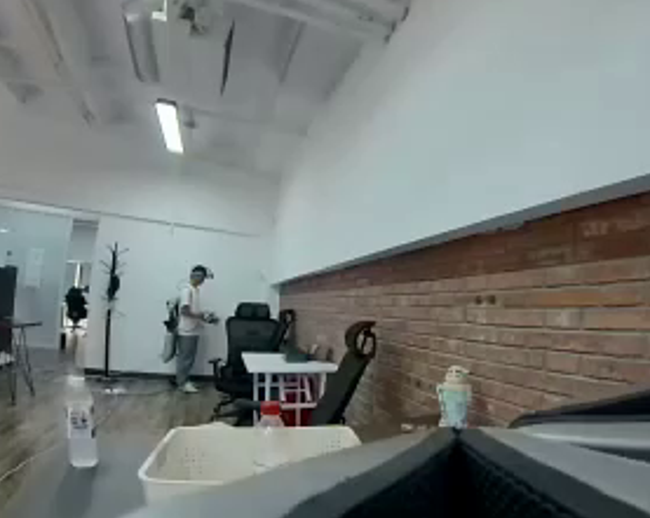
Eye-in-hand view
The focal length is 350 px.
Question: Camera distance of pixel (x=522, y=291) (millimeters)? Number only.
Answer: 943

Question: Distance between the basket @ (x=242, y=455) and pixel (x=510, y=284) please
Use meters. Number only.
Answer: 0.867

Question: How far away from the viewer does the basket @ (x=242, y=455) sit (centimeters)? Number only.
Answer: 72.0

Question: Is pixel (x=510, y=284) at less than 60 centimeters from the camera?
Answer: no

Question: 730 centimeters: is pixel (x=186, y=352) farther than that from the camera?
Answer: no

